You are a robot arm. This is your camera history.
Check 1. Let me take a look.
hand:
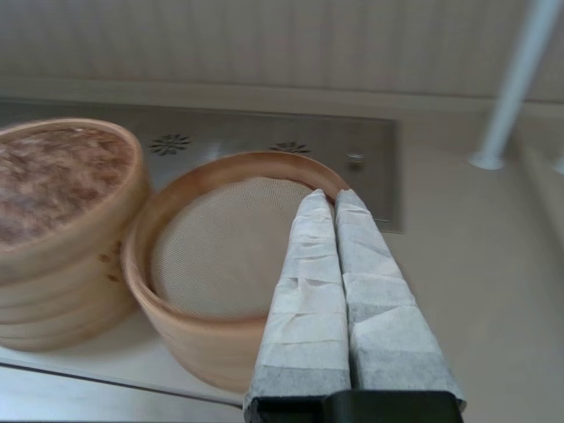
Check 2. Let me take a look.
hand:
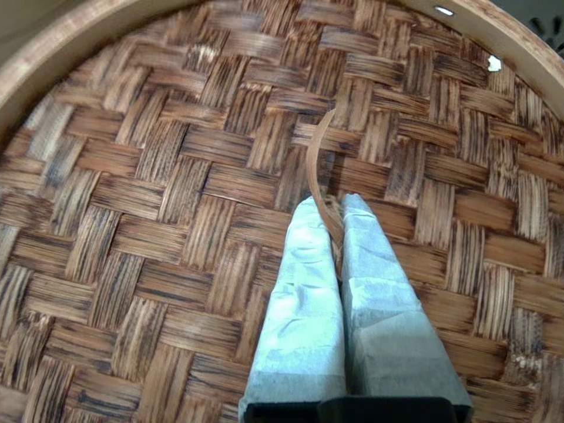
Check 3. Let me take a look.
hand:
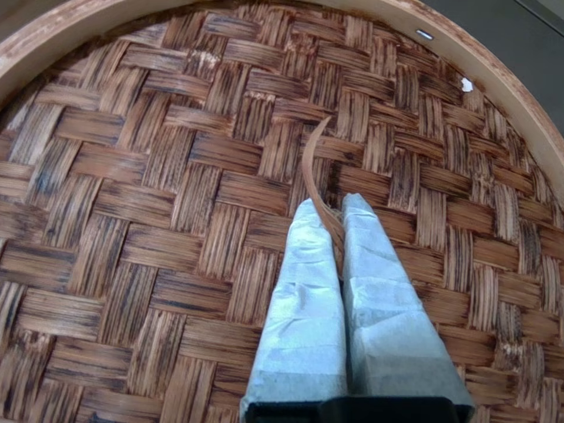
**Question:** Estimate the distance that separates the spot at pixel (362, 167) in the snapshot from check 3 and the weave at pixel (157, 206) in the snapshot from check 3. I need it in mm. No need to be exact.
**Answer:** About 86 mm.

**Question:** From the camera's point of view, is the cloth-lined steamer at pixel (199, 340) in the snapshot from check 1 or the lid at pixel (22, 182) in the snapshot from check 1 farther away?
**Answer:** The lid.

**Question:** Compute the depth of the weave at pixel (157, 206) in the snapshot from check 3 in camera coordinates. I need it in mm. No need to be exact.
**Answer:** About 145 mm.

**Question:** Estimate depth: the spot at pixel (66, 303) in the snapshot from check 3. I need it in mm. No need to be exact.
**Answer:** About 133 mm.

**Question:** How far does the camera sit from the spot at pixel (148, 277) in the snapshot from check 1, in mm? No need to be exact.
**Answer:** About 415 mm.

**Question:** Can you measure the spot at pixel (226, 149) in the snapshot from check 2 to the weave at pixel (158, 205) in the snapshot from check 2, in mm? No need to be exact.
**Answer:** About 33 mm.

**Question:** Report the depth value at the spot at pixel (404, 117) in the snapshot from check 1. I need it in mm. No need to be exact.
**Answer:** About 844 mm.

